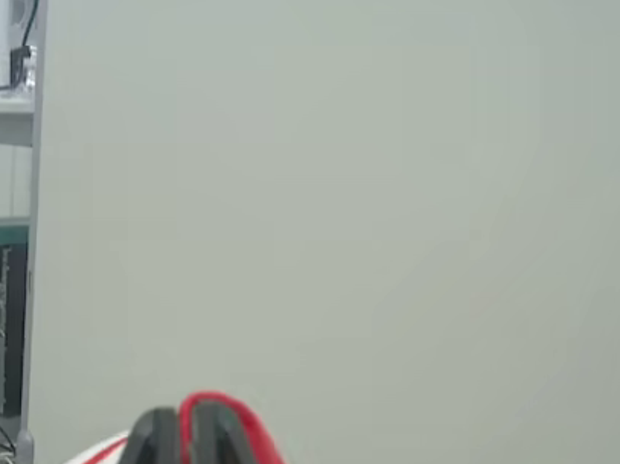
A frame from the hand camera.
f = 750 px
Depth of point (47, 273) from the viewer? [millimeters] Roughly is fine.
~1068 mm
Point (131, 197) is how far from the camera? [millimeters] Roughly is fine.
~927 mm
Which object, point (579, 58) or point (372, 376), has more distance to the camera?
Point (372, 376)
